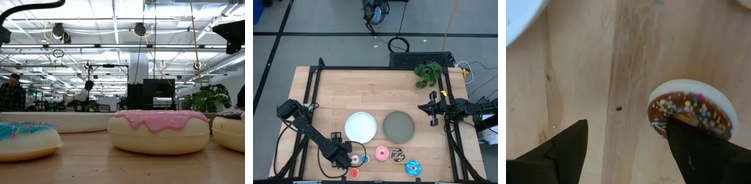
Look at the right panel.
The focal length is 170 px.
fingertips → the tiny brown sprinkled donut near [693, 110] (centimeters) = 4.1
